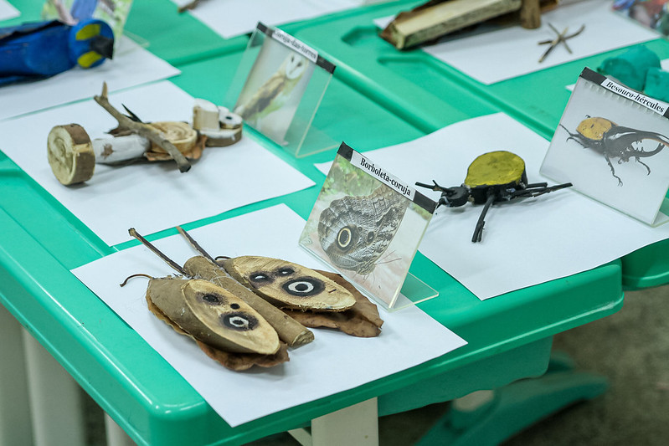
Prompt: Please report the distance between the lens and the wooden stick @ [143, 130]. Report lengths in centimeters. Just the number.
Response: 130.6

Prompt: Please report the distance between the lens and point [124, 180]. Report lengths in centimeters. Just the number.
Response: 128.9

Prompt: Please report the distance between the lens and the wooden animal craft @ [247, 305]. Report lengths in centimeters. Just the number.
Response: 106.8

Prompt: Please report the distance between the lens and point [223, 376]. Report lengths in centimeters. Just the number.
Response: 103.1

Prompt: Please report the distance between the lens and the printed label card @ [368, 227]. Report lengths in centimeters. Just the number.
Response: 114.2

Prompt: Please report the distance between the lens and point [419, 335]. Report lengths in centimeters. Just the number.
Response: 108.9

